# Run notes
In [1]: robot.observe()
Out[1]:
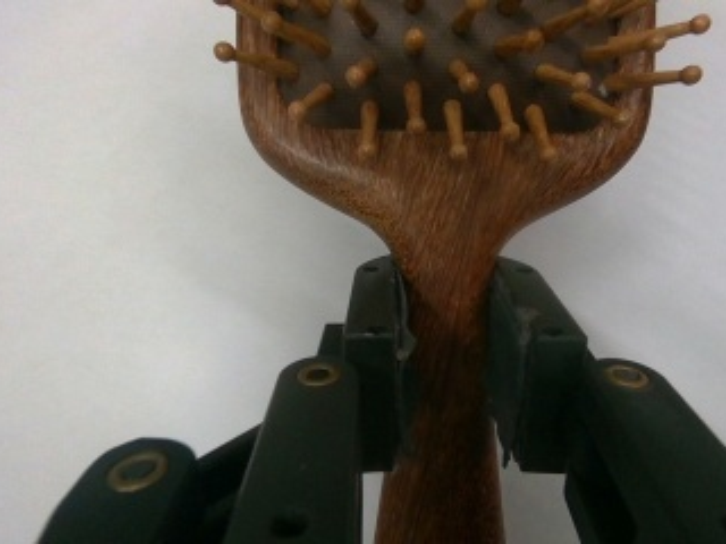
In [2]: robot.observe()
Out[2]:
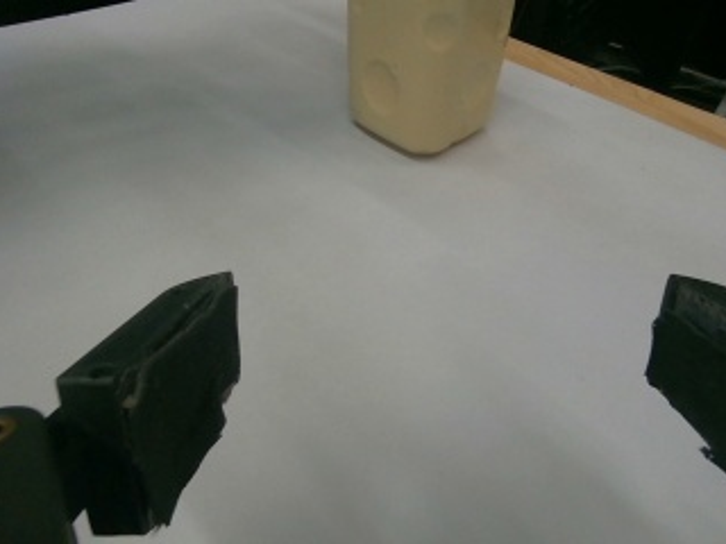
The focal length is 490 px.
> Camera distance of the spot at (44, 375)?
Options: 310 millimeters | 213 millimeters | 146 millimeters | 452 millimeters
213 millimeters
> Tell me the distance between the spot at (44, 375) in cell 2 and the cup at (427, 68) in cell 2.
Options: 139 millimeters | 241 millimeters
241 millimeters
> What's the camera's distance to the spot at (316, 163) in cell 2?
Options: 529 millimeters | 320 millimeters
320 millimeters
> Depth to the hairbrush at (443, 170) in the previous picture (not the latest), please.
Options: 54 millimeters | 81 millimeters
81 millimeters
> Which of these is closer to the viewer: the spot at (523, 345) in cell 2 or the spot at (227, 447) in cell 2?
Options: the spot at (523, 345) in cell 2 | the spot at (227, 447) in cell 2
the spot at (227, 447) in cell 2
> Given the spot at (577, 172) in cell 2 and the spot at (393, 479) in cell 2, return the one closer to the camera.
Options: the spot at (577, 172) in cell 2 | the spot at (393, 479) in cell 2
the spot at (393, 479) in cell 2
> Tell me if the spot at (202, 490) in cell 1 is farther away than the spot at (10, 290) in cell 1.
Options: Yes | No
No
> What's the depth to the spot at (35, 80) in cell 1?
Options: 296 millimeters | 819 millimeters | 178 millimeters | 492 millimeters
178 millimeters
